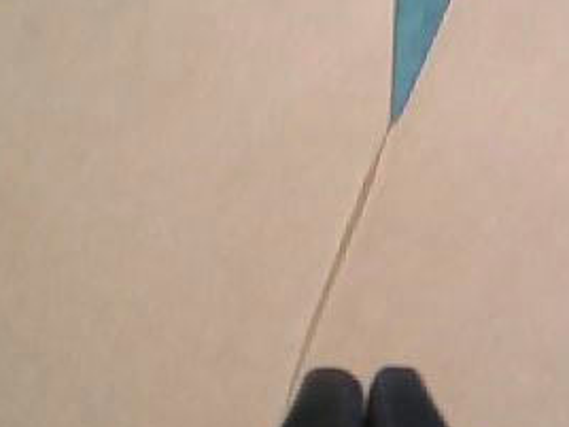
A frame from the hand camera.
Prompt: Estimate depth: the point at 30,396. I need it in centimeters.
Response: Around 35.2 cm.

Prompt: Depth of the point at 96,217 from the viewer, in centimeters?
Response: Around 36.2 cm.

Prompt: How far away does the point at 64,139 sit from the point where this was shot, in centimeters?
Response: Around 36.9 cm.

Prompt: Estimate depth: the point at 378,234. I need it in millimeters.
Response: Around 352 mm.

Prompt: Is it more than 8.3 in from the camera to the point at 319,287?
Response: Yes.

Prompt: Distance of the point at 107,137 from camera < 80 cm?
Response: Yes.

